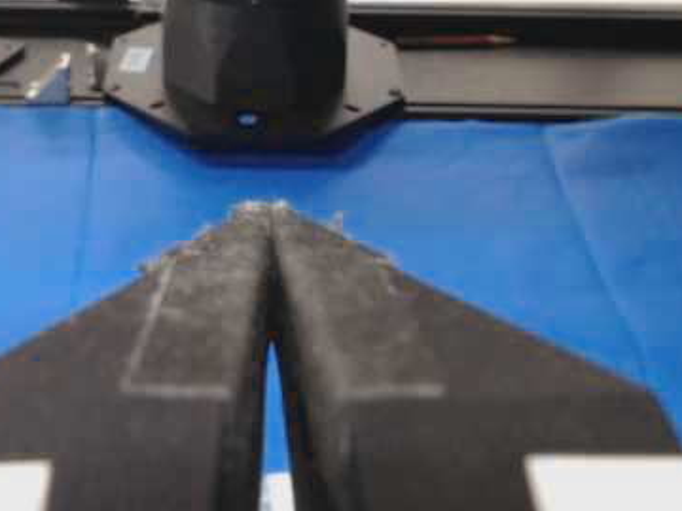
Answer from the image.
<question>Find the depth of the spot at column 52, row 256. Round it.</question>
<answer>It's about 0.66 meters away.</answer>
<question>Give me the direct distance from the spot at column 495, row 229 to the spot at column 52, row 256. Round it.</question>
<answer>About 0.25 meters.</answer>
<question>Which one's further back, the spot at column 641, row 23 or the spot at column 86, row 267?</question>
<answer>That's the spot at column 641, row 23.</answer>
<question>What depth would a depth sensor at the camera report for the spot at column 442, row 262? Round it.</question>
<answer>The camera is 0.68 meters from the spot at column 442, row 262.</answer>
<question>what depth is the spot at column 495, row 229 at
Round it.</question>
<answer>Maybe 0.71 meters.</answer>
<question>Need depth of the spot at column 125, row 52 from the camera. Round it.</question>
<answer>That's 0.83 meters.</answer>
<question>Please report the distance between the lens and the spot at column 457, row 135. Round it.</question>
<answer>Looks like 0.80 meters.</answer>
